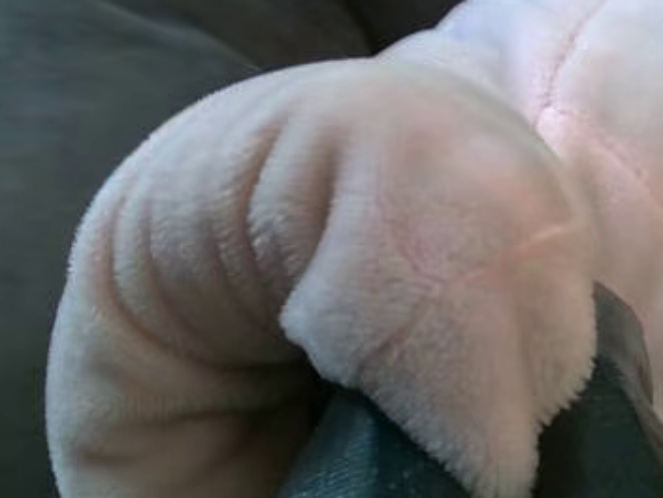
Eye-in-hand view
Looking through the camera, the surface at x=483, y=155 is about 6.4 centimeters away.
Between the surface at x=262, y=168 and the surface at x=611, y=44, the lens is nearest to the surface at x=262, y=168.
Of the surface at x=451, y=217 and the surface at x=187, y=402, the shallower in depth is the surface at x=451, y=217.
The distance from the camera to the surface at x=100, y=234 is 8.3 centimeters.
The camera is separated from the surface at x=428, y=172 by 6.3 centimeters.
